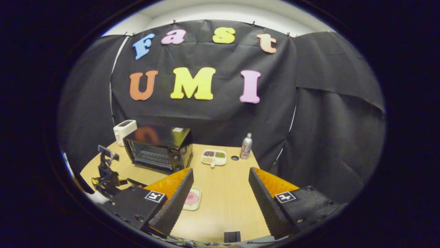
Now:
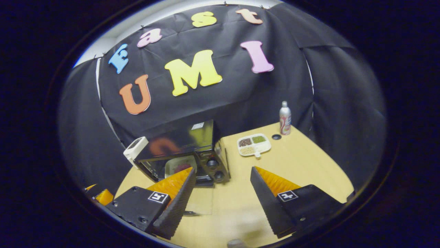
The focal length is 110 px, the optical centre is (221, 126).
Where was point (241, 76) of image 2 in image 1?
[228, 101]
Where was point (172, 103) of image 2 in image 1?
[167, 102]
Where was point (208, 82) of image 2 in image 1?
[201, 96]
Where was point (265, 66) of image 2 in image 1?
[252, 98]
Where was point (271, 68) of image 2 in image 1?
[257, 101]
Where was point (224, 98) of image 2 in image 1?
[208, 114]
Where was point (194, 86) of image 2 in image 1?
[189, 96]
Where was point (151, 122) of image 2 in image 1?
[145, 112]
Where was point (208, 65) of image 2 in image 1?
[207, 82]
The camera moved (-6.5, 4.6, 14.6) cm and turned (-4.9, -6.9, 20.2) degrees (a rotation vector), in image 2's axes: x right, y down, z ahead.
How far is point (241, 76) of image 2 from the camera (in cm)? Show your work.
Match in image 1: (228, 101)
Lens distortion: too large to triangulate
Depth ~ 60.2 cm
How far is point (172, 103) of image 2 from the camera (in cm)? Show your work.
Match in image 1: (167, 102)
Lens distortion: too large to triangulate
Depth ~ 67.8 cm
